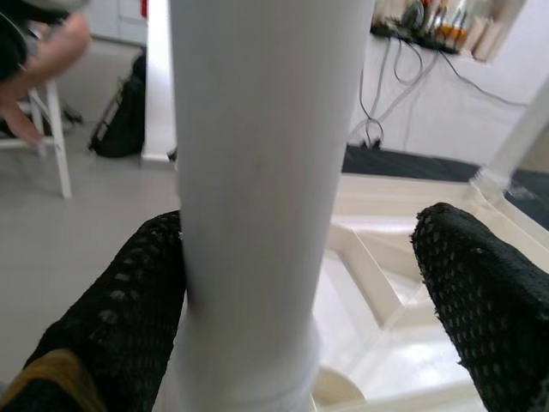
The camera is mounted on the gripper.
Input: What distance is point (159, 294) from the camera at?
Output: Around 6.9 cm
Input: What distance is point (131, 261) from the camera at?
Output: Around 6.9 cm
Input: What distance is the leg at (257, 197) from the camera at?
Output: Around 6.3 cm
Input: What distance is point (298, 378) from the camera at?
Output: Around 9.2 cm
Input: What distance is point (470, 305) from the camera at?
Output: Around 7.0 cm
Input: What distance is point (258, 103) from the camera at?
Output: Around 5.8 cm
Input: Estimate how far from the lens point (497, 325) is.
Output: Around 6.3 cm
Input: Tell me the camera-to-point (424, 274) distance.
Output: Around 9.0 cm
